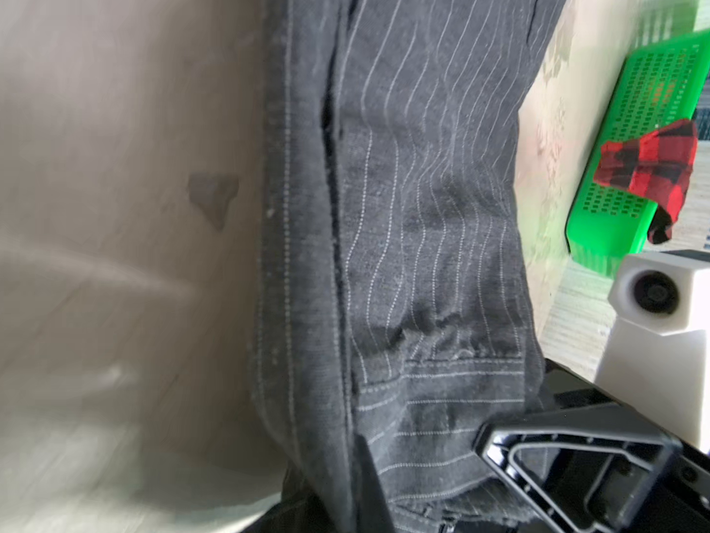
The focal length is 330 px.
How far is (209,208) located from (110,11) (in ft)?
0.155

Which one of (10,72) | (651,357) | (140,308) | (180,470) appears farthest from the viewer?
(651,357)

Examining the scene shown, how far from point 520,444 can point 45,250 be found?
17.9 cm

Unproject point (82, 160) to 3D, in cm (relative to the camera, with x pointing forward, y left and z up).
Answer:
(7.4, 6.4, 2.3)

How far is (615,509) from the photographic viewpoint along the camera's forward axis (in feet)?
0.495

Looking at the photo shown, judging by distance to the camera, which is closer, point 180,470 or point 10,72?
point 10,72

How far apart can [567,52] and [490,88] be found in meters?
0.230

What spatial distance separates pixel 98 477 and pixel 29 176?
0.083m

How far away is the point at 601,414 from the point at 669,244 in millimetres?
695

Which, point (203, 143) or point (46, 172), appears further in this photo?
point (203, 143)

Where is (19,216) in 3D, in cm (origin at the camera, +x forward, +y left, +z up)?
(6.9, 7.3, 1.0)

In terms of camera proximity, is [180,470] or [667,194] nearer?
[180,470]

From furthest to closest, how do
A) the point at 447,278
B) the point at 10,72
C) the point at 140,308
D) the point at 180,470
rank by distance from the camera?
the point at 447,278
the point at 180,470
the point at 140,308
the point at 10,72

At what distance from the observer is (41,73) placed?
0.216 ft

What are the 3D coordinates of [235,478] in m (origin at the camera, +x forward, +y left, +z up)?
(0.139, 0.051, -0.085)

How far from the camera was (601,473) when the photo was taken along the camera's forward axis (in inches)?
6.06

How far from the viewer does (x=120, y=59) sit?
0.074 meters

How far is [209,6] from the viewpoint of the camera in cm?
8.4

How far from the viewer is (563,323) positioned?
2.288 ft

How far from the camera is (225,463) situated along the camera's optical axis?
13.3 cm

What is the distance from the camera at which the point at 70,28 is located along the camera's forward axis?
0.067 meters

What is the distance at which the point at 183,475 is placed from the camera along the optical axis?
0.390 feet
